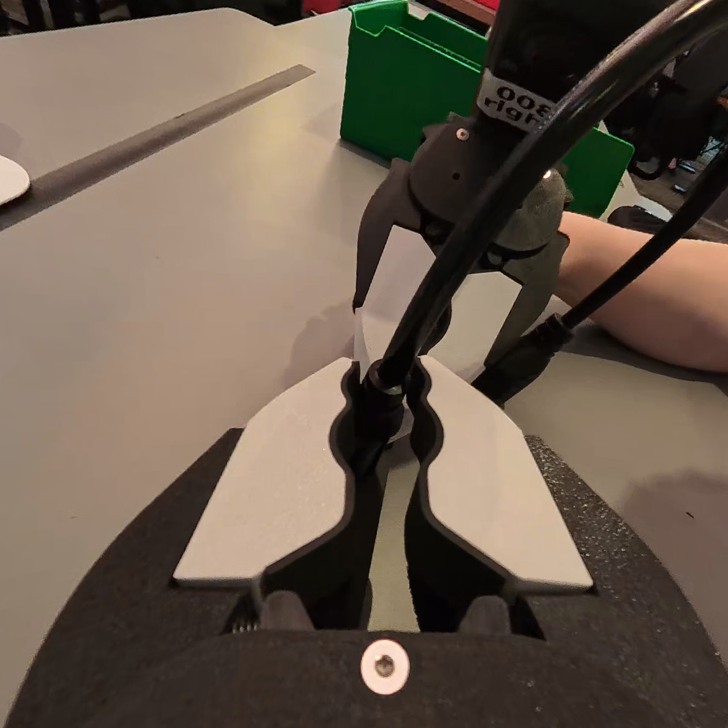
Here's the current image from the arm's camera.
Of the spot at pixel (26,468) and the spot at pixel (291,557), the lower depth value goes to the spot at pixel (291,557).
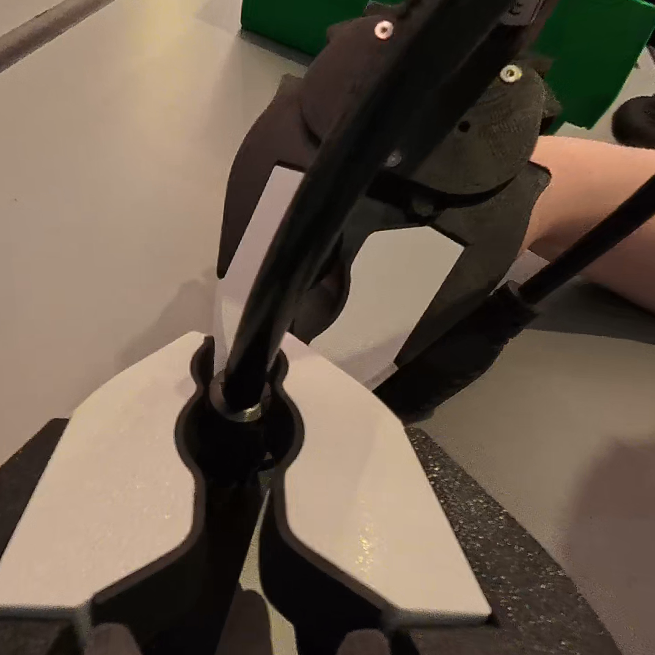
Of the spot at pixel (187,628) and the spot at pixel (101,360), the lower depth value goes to the spot at pixel (187,628).
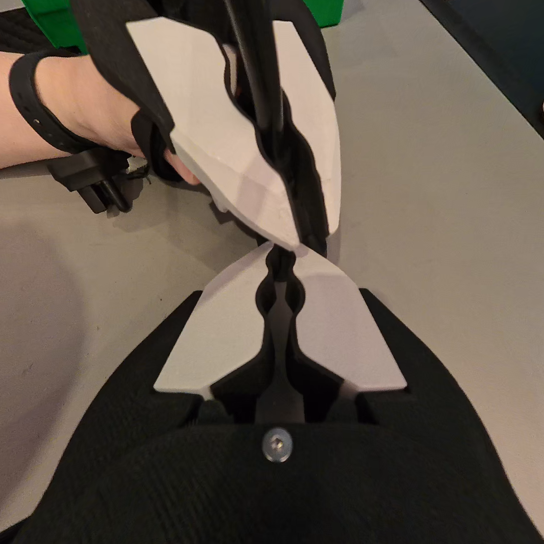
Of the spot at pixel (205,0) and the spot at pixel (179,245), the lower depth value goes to the spot at pixel (205,0).
